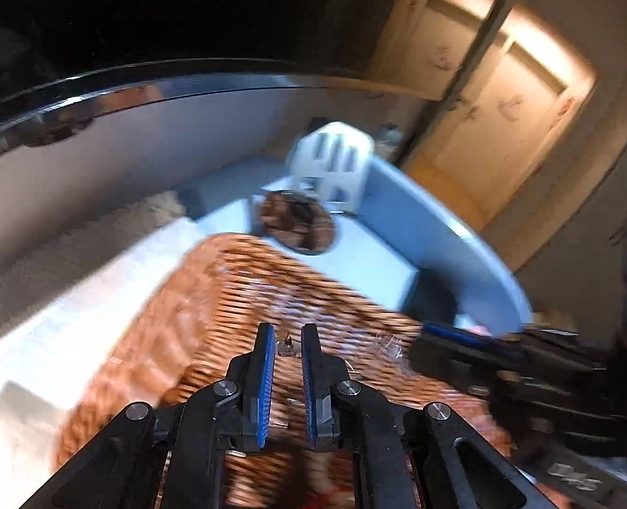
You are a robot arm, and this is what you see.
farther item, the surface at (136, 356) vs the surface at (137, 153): The surface at (137, 153).
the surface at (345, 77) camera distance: 0.19 m.
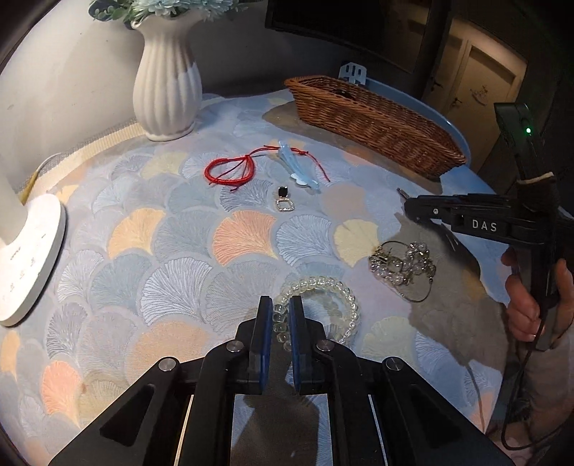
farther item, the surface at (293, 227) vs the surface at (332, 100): The surface at (332, 100).
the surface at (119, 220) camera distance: 0.16 m.
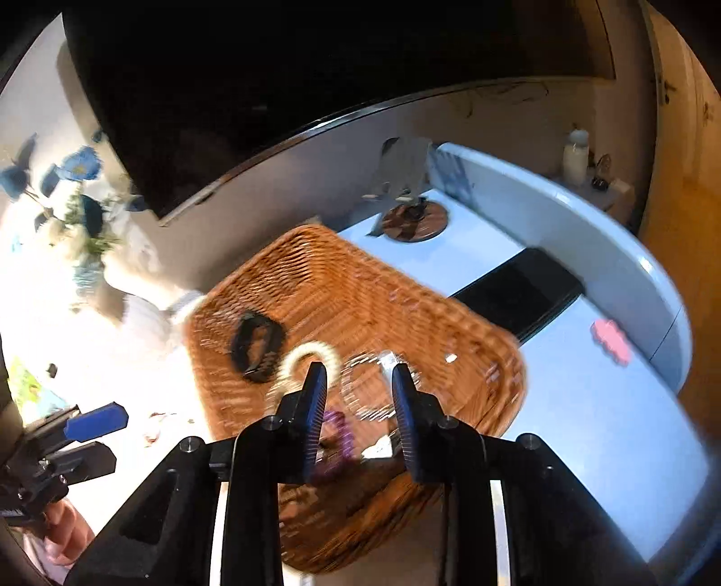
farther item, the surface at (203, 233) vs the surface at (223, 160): The surface at (203, 233).
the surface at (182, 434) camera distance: 0.25 m.
